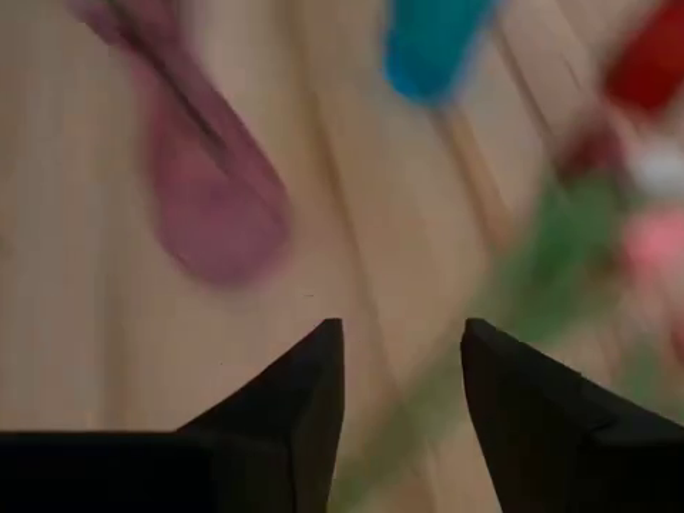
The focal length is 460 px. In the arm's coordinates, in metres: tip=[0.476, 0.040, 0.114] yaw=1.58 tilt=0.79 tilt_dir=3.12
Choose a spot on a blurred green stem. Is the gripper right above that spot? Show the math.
Blurred green stem: at (530, 271)
Spot straight below the gripper: (377, 401)
Offset right in the image ≈ 0.083 m
Offset up in the image ≈ 0.067 m
Image right, in the arm's axes = (cos(yaw), sin(yaw)) = (cos(1.58), sin(1.58)) = (-0.009, 1.000)
Image up, in the arm's axes = (-sin(yaw), cos(yaw)) = (-1.000, -0.009)
Move = offset right × image right + offset up × image up = 0.083 × (-0.009, 1.000) + 0.067 × (-1.000, -0.009) = (-0.068, 0.082) m
Target = tip + move = (0.476, 0.040) + (-0.068, 0.082) = (0.408, 0.122) m
Length of the move = √((-0.068)² + 0.082²) = 0.107 m
Lined up (within 0.02 m)? 0.107 ≥ 0.02, so no
